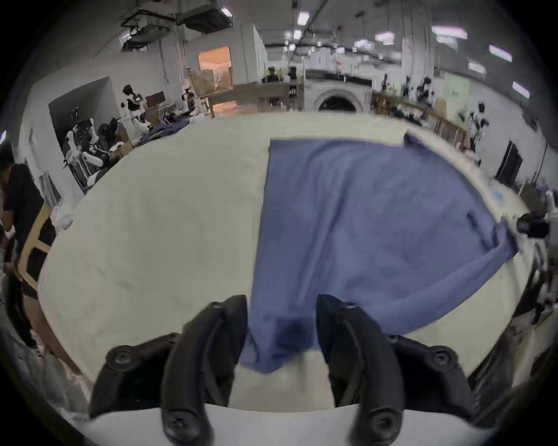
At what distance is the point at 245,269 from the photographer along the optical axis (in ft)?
0.57

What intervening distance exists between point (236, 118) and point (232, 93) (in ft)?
2.19

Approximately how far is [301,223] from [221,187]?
0.16 metres

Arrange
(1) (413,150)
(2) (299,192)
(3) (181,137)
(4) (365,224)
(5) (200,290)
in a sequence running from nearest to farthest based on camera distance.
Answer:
(5) (200,290)
(4) (365,224)
(2) (299,192)
(1) (413,150)
(3) (181,137)

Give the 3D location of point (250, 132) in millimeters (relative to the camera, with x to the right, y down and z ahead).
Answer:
(-96, -302, 491)

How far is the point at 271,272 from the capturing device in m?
0.17

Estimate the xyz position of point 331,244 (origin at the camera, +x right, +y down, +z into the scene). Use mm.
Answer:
(61, 25, 186)

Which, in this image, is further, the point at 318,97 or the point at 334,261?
the point at 318,97

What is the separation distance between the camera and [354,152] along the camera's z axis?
0.34 metres

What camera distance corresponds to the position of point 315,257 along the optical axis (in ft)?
0.58

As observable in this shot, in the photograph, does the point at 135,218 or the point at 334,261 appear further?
the point at 135,218

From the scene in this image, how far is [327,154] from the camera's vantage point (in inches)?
13.00

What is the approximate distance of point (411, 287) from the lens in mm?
143

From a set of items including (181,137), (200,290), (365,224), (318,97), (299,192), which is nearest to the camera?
(200,290)

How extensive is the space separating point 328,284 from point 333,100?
1450 mm

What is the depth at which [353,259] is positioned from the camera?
171mm

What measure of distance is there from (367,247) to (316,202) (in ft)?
0.32

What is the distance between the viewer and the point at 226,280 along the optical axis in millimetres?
164

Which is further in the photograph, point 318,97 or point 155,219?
point 318,97

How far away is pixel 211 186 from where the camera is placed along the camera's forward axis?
0.28 m

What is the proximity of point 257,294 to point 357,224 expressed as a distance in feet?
0.50

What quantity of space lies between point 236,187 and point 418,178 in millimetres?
386

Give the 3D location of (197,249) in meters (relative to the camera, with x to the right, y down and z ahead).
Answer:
(-0.102, 0.033, 0.190)
